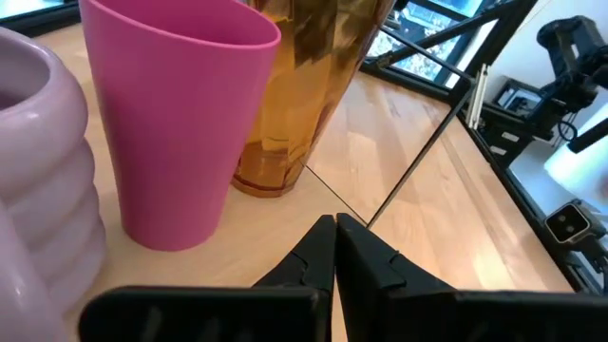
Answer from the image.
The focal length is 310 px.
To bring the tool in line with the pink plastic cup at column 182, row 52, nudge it left.
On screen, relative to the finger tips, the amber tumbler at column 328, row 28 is higher.
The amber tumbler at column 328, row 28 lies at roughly 15.8 cm from the camera.
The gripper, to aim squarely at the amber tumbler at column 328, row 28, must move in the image up.
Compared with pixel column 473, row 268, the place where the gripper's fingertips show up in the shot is higher.
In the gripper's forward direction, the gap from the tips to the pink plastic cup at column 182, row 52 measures 1.2 cm.
